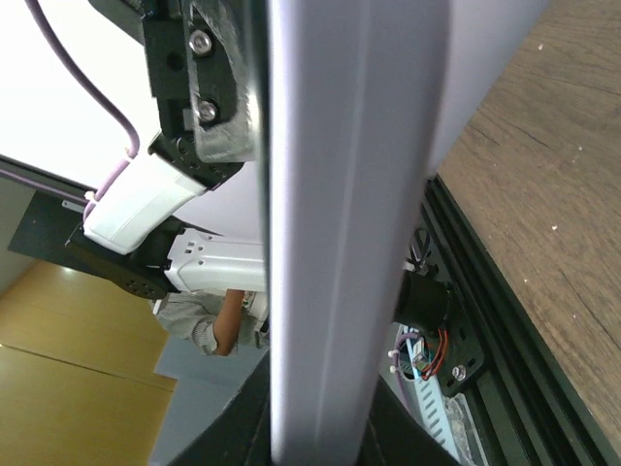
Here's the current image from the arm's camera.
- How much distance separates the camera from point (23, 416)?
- In camera coordinates, point (23, 416) has a depth of 302.5 centimetres.
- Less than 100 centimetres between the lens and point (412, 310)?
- yes
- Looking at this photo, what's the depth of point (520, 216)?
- In this image, the depth of point (520, 216) is roughly 39.4 centimetres.
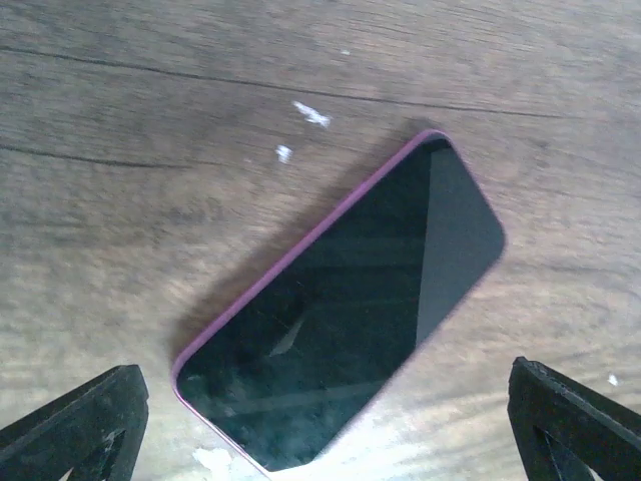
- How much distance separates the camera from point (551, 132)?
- In camera coordinates, point (551, 132) has a depth of 19.7 centimetres.
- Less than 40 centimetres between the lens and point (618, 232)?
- yes
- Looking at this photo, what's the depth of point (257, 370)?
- In this image, the depth of point (257, 370) is roughly 14.6 centimetres.
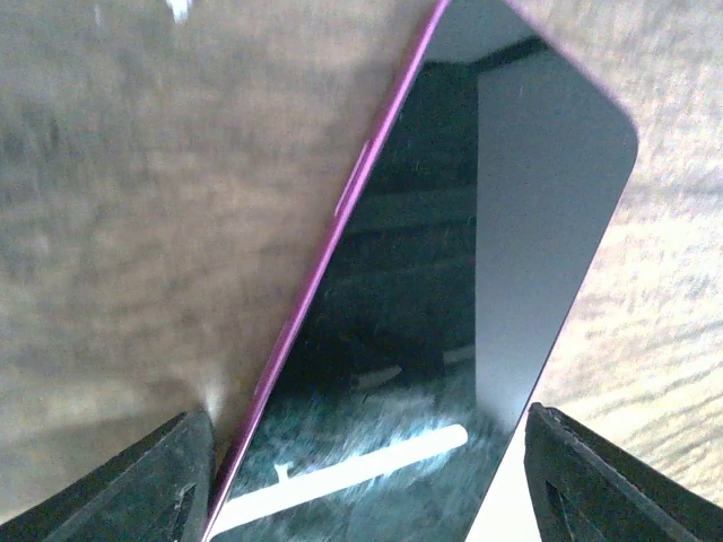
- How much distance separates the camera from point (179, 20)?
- In camera coordinates, point (179, 20) has a depth of 8.0 centimetres.
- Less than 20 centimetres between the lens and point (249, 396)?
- yes
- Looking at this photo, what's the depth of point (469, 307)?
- In this image, the depth of point (469, 307) is roughly 11.0 centimetres.
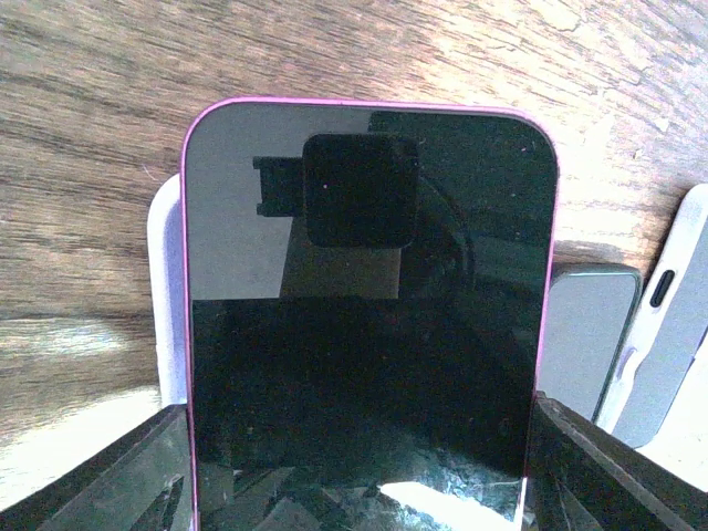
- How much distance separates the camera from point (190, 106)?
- In camera coordinates, point (190, 106) has a depth of 9.1 centimetres.
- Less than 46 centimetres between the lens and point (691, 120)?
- yes
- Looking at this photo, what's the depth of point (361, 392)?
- In this image, the depth of point (361, 392) is roughly 8.4 centimetres.
